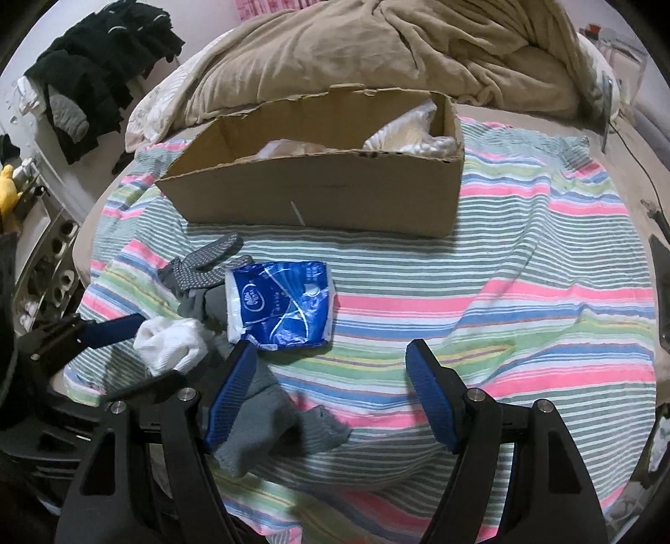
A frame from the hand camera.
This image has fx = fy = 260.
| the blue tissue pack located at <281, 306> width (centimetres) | 7.3 |
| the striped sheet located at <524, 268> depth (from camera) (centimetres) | 14.2 |
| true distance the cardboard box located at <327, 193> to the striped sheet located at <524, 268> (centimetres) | 14.5 |
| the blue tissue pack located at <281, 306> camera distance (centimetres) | 16.9 |
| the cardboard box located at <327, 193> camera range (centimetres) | 16.0 |
